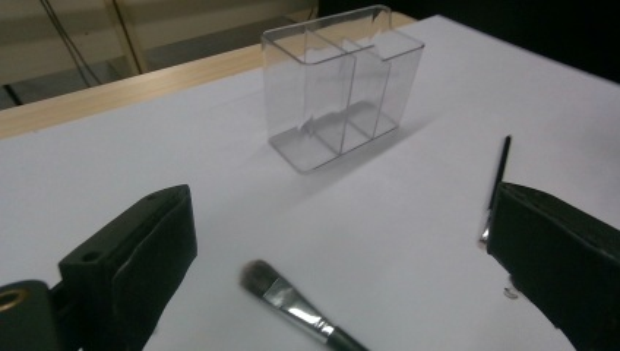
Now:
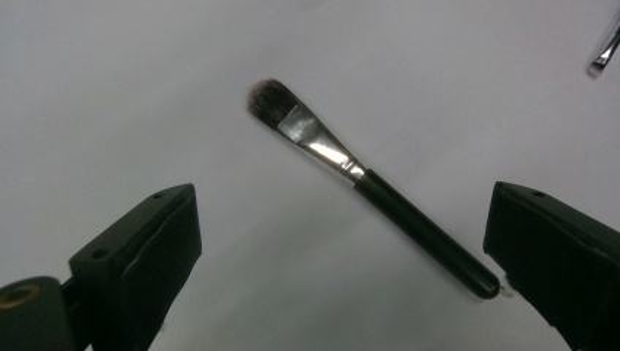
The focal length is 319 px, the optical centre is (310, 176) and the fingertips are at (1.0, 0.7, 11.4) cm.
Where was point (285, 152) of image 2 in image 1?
[269, 317]
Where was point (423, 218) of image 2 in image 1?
out of view
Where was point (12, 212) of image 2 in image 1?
out of view
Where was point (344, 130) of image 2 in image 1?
[316, 298]
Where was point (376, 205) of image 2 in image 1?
out of view
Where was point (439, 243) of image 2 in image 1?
out of view
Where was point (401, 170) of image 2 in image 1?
[363, 326]
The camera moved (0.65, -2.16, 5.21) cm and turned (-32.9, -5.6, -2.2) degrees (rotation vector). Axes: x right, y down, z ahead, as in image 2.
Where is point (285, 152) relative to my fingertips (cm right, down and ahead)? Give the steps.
Same point in image 1: (269, 317)
Lens distortion: small
Corrected for the turn = (269, 317) rotated by (32.9, 5.6, 2.2) degrees = (302, 124)
Shift in y = 124 - 152 = -28 px
Pixels from centre = 124 - 176 = -52 px
Depth = (focal length * move down - pixels from centre * move ahead) / shift = (319 * (-2.16) - (-52) * 5.21) / (-28) = (-689.04 - (-270.92)) / (-28) = -418.12 / (-28) = 14.9 cm
Right of the camera = (x - centre x) * depth / focal length = (285 - 310) * 14.9 / 319 = -1.2 cm
Down from the camera = (y - centre y) * depth / focal length = (152 - 176) * 14.9 / 319 = -1.1 cm
From the fingertips = (right, down, depth) - fingertips = (-1.2, -1.1, 14.9) - (1.0, 0.7, 11.4) = (-2.2, -1.8, 3.5) cm
Would the fingertips close on that exact spot? no
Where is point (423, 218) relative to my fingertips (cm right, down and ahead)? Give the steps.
Same point in image 1: out of view, so can't triangulate
Estimated depth ≈ 13.7 cm
Right of the camera = (x - centre x) * depth / focal length = (423 - 310) * 13.7 / 319 = 4.9 cm
Down from the camera = (y - centre y) * depth / focal length = (218 - 176) * 13.7 / 319 = 1.8 cm
From the fingertips = (right, down, depth) - fingertips = (4.9, 1.8, 13.7) - (1.0, 0.7, 11.4) = (3.9, 1.1, 2.3) cm
Would the fingertips close on that exact spot? no
